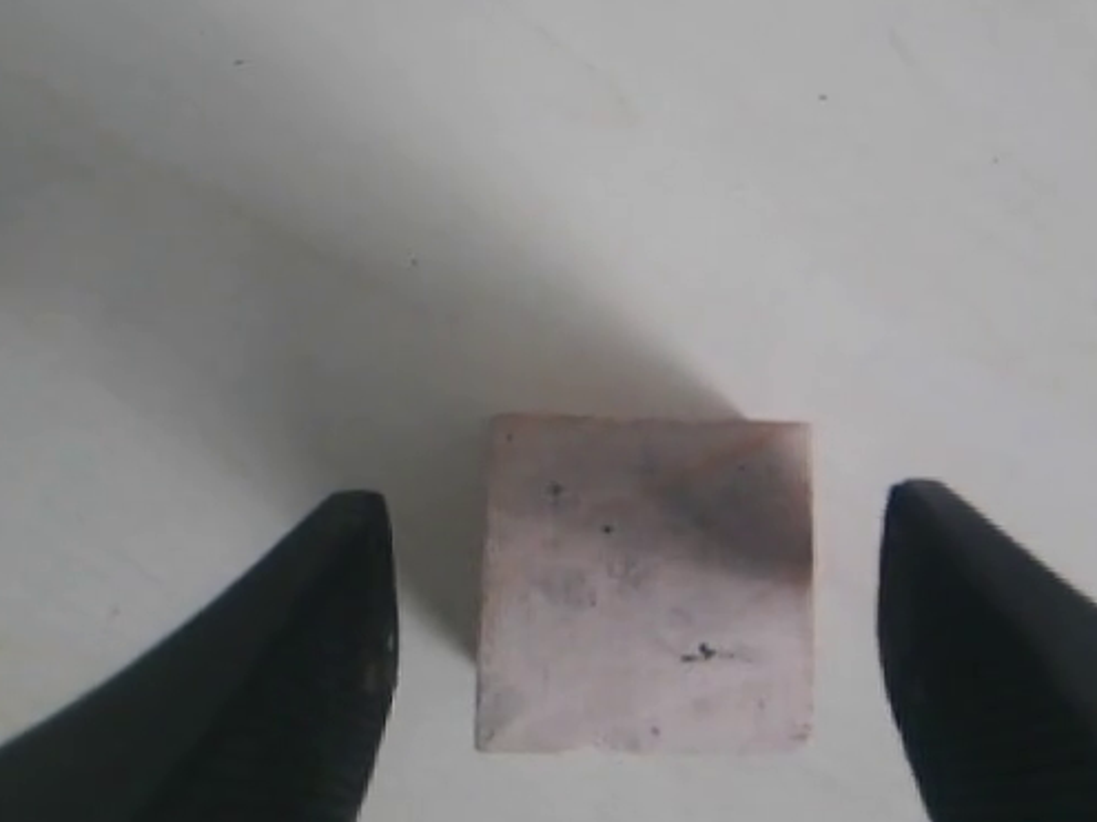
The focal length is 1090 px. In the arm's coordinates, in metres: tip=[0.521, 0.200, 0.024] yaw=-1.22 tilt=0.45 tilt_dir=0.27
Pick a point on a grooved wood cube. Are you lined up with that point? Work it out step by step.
Grooved wood cube: at (650, 550)
Spot straight below the gripper: (630, 552)
Gap right in the image ≈ 0.002 m
Gap up in the image ≈ 0.000 m
Image right, in the arm's axes = (cos(yaw), sin(yaw)) = (cos(-1.22), sin(-1.22)) = (0.344, -0.939)
Image up, in the arm's axes = (-sin(yaw), cos(yaw)) = (0.939, 0.344)
Move = gap right × image right + gap up × image up = 0.002 × (0.344, -0.939) + 0.000 × (0.939, 0.344) = (0.001, -0.002) m
Goal = tip + move = (0.521, 0.200) + (0.001, -0.002) = (0.522, 0.198) m
Length of the move = √(0.001² + (-0.002)²) = 0.002 m
Lined up (within 0.02 m)? 0.002 < 0.02, so yes
